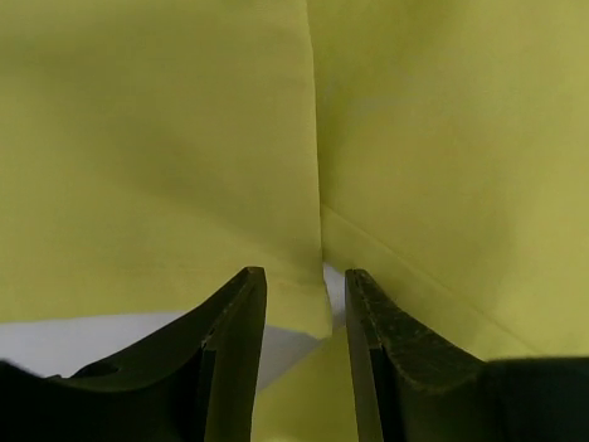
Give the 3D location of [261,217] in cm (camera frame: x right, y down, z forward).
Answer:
(-1.2, -0.1, 18.0)

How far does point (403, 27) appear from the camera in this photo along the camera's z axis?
15.4cm

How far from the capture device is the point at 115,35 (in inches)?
6.71

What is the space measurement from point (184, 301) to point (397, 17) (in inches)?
5.10

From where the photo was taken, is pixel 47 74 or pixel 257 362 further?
pixel 47 74

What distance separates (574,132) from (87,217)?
0.17 metres

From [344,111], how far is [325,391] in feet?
0.33

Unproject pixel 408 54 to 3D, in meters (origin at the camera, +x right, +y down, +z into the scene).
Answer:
(0.036, -0.053, 0.154)

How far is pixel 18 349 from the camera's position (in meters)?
0.22

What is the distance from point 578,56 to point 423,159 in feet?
0.18

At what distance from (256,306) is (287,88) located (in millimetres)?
76

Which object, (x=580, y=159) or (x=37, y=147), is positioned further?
(x=37, y=147)

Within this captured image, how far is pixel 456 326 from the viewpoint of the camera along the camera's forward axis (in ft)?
0.52

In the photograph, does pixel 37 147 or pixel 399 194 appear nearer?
pixel 399 194

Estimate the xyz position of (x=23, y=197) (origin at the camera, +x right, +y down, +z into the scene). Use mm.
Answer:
(-104, -9, 194)

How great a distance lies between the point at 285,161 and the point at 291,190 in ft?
0.04

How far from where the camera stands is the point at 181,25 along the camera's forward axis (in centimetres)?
16.7

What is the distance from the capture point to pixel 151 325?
20.3cm

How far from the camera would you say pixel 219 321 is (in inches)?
3.96

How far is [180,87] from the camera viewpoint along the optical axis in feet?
0.56

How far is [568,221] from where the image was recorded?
0.479ft
